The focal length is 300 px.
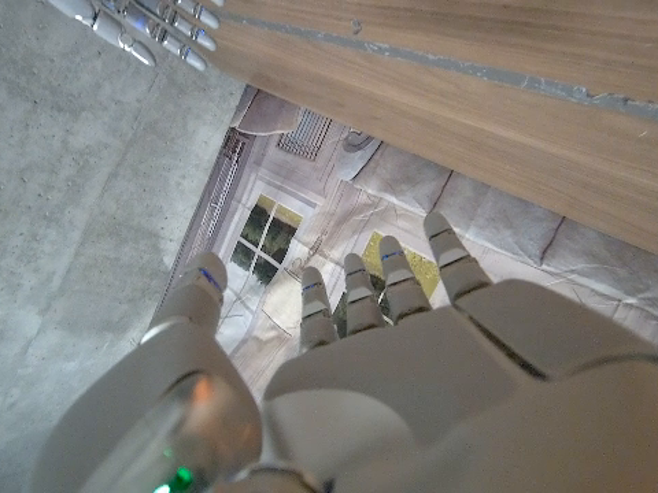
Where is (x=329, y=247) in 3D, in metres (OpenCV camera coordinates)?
(0.000, 0.002, 0.662)

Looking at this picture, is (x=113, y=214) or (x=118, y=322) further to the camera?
(x=118, y=322)

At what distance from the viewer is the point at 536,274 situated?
0.474 meters

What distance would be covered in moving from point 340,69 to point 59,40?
2.019ft

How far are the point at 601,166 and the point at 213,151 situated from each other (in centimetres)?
96.5

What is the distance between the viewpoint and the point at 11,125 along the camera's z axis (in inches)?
24.54

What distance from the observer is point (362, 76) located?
1.467 ft

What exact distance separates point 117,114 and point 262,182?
385 millimetres

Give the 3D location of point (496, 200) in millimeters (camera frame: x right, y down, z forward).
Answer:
(283, -71, 527)

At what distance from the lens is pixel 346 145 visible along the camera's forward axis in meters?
0.704

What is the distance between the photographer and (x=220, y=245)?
85.7 cm

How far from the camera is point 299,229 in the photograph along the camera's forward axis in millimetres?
730

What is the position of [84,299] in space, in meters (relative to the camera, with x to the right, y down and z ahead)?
(-0.736, 0.146, 0.892)

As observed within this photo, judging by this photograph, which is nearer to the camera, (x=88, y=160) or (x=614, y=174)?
(x=614, y=174)

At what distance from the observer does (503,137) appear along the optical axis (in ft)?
1.262

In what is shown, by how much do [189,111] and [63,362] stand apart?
2.683 ft

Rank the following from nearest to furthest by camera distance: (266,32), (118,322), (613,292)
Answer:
1. (613,292)
2. (266,32)
3. (118,322)

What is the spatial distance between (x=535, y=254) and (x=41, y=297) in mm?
1156

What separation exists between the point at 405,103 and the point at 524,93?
17.7 cm

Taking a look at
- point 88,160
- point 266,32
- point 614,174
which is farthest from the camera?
point 88,160

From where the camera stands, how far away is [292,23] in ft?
1.410

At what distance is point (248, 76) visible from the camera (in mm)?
775

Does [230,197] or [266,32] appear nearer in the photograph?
[266,32]
